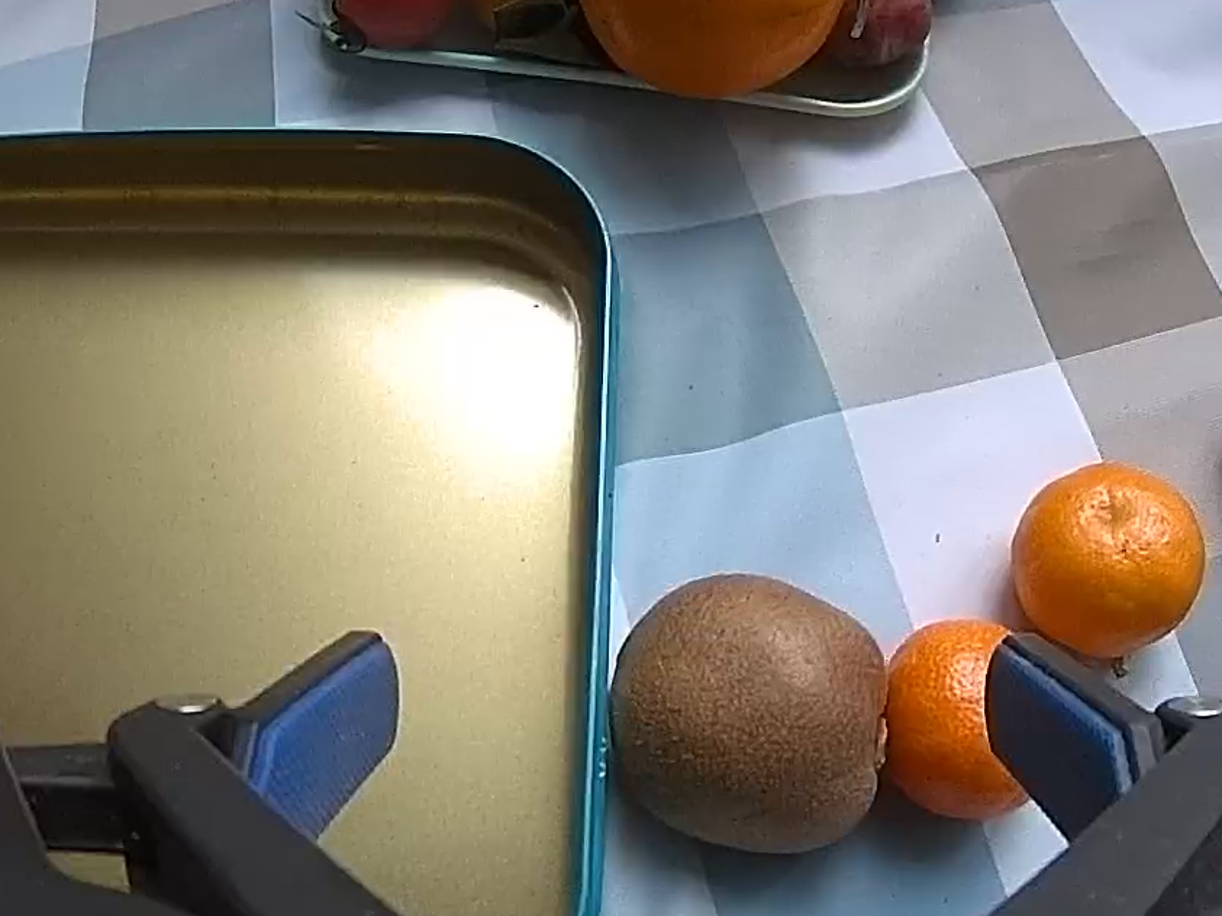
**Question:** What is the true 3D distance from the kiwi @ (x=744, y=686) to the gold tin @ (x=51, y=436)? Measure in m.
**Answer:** ~0.189 meters

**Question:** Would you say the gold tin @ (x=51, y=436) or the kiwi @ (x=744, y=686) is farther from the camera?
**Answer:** the gold tin

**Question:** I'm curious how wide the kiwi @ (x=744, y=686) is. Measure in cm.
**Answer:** ~5.3 centimeters

